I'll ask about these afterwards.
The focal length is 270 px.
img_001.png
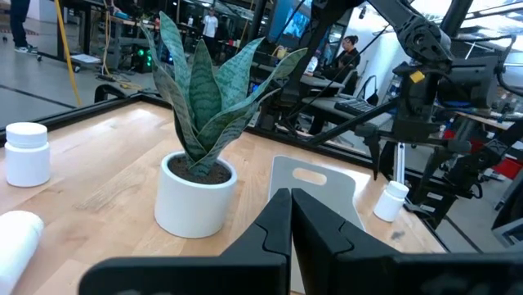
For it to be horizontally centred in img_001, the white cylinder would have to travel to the left.
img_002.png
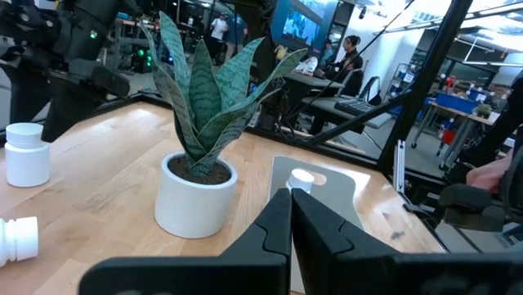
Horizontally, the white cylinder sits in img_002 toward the left.
